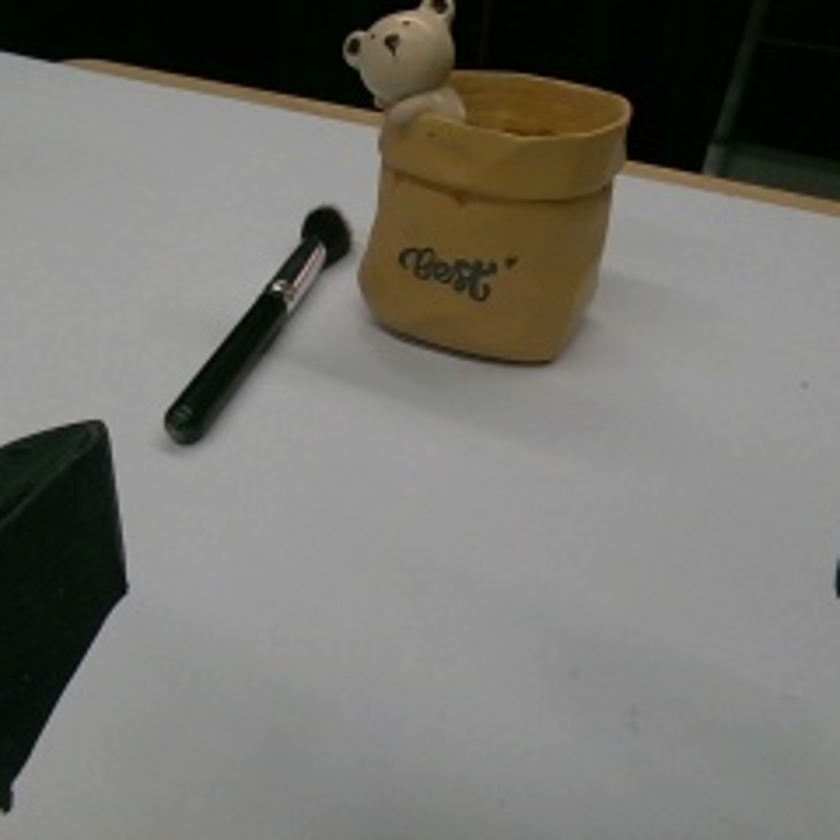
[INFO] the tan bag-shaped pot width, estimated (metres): 0.072
